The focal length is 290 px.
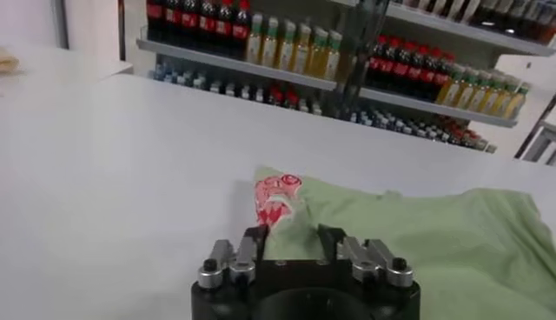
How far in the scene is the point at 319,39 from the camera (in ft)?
4.165

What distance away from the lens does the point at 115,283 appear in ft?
0.570

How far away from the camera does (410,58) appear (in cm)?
131.6

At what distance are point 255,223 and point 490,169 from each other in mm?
481

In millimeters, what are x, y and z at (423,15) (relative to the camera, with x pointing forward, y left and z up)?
(1207, -618, 633)

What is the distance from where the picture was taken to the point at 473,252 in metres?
0.242

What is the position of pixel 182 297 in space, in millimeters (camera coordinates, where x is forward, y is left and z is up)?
(176, 59, -82)

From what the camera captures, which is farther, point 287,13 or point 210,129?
point 287,13

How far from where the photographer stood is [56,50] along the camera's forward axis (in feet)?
1.832

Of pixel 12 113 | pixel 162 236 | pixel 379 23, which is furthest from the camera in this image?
pixel 379 23

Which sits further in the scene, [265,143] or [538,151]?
[538,151]

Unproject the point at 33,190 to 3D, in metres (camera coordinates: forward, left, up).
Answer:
(0.226, 0.195, -0.020)

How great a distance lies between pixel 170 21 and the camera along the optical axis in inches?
47.18

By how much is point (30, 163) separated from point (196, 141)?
16.1 centimetres

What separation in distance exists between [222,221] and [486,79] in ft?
5.246

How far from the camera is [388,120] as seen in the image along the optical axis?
4.830 ft

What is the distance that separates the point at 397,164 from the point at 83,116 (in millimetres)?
432

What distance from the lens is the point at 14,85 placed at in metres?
0.380

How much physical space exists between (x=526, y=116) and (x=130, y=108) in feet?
6.333

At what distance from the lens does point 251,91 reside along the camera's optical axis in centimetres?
144.8

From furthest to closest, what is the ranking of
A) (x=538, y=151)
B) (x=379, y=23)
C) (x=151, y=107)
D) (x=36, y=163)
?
(x=538, y=151), (x=379, y=23), (x=151, y=107), (x=36, y=163)

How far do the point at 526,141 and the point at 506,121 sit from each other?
0.132 meters

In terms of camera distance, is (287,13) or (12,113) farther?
(287,13)
